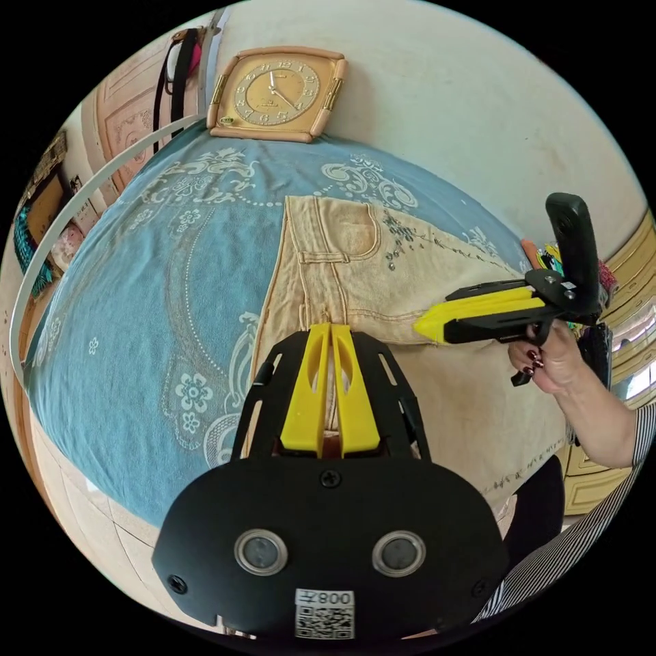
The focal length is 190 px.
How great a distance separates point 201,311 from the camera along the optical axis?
0.17 m

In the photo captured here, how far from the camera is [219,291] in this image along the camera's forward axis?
7.12 inches

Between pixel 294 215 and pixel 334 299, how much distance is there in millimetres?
134

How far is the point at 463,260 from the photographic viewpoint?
306mm

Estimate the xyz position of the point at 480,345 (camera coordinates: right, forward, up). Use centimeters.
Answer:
(20.5, 21.8, -1.5)

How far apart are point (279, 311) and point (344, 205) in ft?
0.62

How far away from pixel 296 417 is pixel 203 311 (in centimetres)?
16.1

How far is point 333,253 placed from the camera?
0.22m

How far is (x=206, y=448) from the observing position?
128 mm

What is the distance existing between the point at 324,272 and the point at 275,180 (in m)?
0.23

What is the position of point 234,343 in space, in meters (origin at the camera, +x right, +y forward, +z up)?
(-0.090, 0.167, -0.008)

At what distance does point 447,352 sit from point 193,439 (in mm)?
282

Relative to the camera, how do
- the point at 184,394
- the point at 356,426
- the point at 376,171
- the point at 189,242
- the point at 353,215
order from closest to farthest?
the point at 356,426, the point at 184,394, the point at 189,242, the point at 353,215, the point at 376,171

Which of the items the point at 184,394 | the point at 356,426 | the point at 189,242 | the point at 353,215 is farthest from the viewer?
the point at 353,215

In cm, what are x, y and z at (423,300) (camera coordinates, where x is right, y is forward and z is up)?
(11.8, 22.8, 4.4)

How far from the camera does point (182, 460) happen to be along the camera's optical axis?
0.382 feet

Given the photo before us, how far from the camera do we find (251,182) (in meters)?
0.26

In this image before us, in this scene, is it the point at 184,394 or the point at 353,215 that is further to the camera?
the point at 353,215

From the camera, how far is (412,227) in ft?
0.93

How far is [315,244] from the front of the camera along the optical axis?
217mm

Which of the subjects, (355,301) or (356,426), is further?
(355,301)

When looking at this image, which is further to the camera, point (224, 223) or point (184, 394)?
point (224, 223)

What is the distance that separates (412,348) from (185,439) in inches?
9.48
